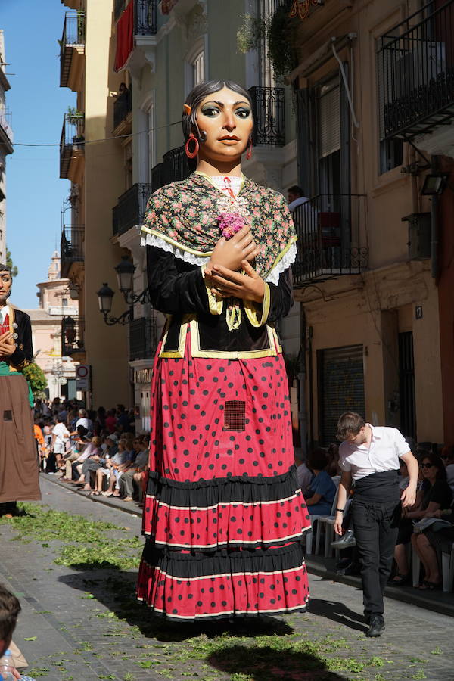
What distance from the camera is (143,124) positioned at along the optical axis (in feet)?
89.6

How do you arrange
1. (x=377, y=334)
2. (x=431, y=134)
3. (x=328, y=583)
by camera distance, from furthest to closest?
(x=377, y=334) → (x=431, y=134) → (x=328, y=583)

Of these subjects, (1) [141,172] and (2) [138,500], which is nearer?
(2) [138,500]

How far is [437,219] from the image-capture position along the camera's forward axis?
500 inches

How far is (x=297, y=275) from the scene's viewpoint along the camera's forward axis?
632 inches

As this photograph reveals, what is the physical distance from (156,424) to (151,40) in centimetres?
2053

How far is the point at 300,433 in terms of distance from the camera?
17.8 metres

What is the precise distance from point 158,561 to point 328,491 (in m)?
4.97

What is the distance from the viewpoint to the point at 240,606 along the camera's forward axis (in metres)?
5.99

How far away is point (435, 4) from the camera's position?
1264 centimetres

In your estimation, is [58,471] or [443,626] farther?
[58,471]

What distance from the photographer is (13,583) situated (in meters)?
7.97

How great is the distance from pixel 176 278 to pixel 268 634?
2.22m

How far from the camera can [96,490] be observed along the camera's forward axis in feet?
63.4

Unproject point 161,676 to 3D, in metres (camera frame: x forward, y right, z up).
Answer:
(5.26, -0.33, -1.72)

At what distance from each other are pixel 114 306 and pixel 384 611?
2864cm

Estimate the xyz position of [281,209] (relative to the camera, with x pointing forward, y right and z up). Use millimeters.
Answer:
(6629, 348, 844)

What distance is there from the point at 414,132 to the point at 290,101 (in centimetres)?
658

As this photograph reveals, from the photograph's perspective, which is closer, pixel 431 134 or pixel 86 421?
pixel 431 134

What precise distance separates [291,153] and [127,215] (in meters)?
10.2

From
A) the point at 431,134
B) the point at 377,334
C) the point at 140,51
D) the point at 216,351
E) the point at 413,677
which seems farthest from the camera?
the point at 140,51

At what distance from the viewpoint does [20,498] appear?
1130 centimetres

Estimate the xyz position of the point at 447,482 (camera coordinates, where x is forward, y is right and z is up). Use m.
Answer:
(9.49, 2.03, -1.31)
